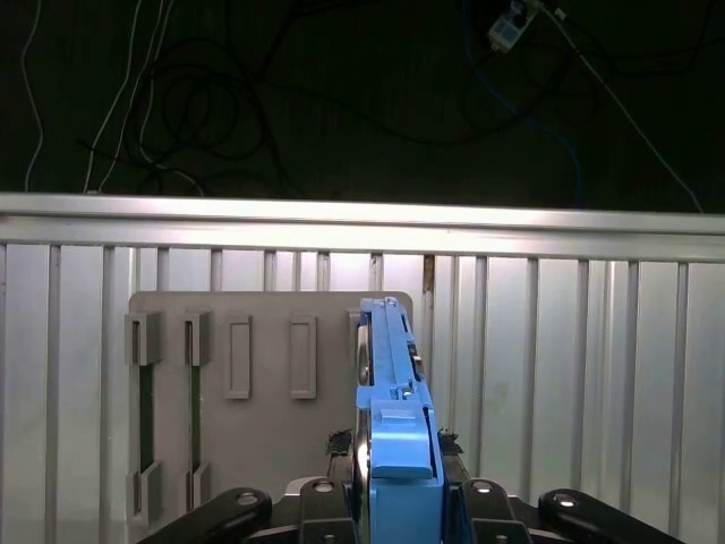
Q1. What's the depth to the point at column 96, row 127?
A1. Approx. 1.159 m.

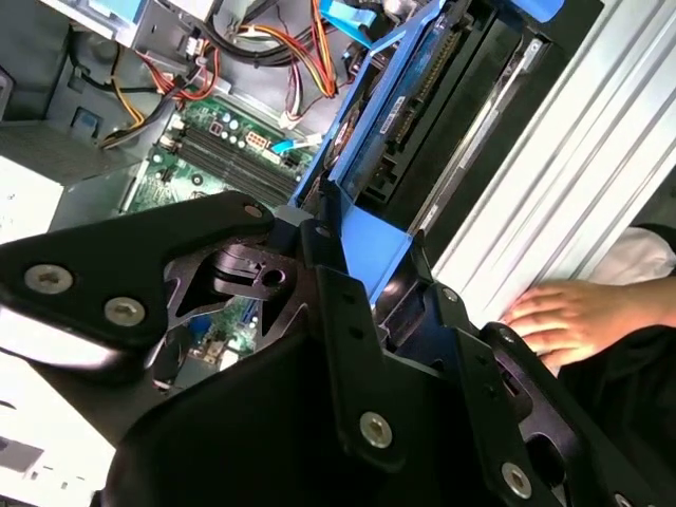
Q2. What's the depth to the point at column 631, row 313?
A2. Approx. 0.493 m.

